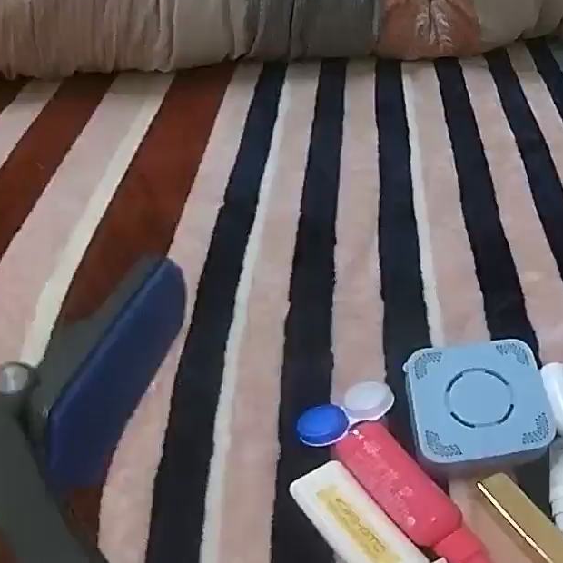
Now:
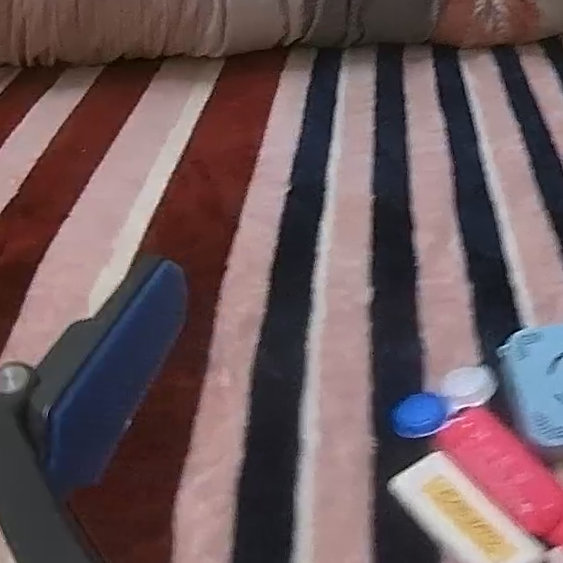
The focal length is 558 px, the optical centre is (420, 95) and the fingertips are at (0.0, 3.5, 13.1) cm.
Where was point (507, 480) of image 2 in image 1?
[395, 492]
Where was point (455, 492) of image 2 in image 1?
[346, 501]
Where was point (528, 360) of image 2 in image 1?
[426, 378]
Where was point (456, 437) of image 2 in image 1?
[350, 449]
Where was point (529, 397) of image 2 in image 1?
[423, 415]
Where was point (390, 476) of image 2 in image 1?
[290, 481]
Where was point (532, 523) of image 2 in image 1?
[416, 535]
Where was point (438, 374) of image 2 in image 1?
[342, 388]
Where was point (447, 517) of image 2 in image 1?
[339, 523]
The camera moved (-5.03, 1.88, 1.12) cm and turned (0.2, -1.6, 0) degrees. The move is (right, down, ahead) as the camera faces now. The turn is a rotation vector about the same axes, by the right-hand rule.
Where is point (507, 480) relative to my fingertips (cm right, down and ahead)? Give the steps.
In image 1: (395, 492)
Lens distortion: too large to triangulate
Depth ≈ 22.8 cm
Right of the camera ≈ 4.3 cm
Down from the camera ≈ 19.2 cm
Offset = (right, down, depth) - fingertips = (4.3, 19.2, 22.8) - (0.0, 3.5, 13.1) = (4.3, 15.7, 9.7) cm
Would the fingertips close on that exact spot? no
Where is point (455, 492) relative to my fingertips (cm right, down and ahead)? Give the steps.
In image 1: (346, 501)
Lens distortion: too large to triangulate
Depth ≈ 22.8 cm
Right of the camera ≈ 1.7 cm
Down from the camera ≈ 19.9 cm
Offset = (right, down, depth) - fingertips = (1.7, 19.9, 22.8) - (0.0, 3.5, 13.1) = (1.7, 16.4, 9.7) cm
Would the fingertips close on that exact spot? no
